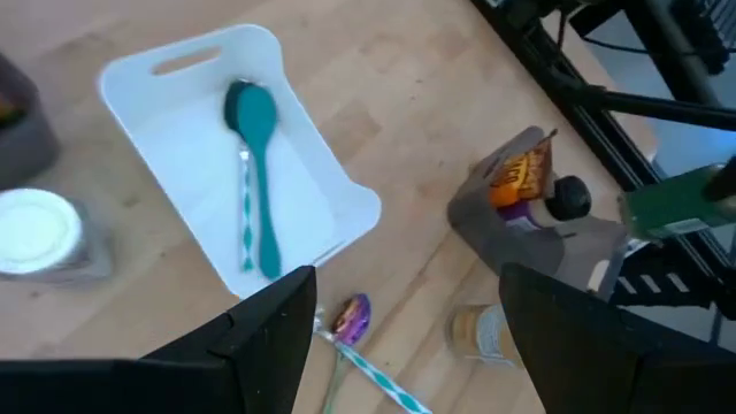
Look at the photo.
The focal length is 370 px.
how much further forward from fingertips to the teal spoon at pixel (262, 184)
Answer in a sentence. Only counting the approach direction, the teal spoon at pixel (262, 184) is forward of the fingertip plane by 23.7 centimetres.
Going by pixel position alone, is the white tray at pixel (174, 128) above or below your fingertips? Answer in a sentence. The white tray at pixel (174, 128) appears above the fingertips in the picture.
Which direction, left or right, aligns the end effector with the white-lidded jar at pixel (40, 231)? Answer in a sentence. In this image, the white-lidded jar at pixel (40, 231) sits on the gripper's left.
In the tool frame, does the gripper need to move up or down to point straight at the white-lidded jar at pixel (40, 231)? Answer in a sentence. In the end effector's frame, pointing straight at the white-lidded jar at pixel (40, 231) requires the gripper to move down.
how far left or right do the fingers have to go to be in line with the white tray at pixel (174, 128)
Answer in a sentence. For the fingers to line up with the white tray at pixel (174, 128), the hand should shift 18.6 centimetres to the left.
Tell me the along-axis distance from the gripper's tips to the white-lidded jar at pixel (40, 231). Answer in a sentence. For the fingertips to be even with the white-lidded jar at pixel (40, 231), the arm must advance 7.9 centimetres.
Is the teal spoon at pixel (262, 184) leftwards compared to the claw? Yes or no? yes
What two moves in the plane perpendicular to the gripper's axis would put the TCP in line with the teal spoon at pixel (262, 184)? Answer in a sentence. Aligning the claw with the teal spoon at pixel (262, 184) in the end effector's frame takes 11.2 centimetres to the left and 4.0 centimetres down.
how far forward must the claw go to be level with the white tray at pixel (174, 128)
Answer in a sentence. In the gripper's forward direction, the gap from the tips to the white tray at pixel (174, 128) measures 23.8 centimetres.
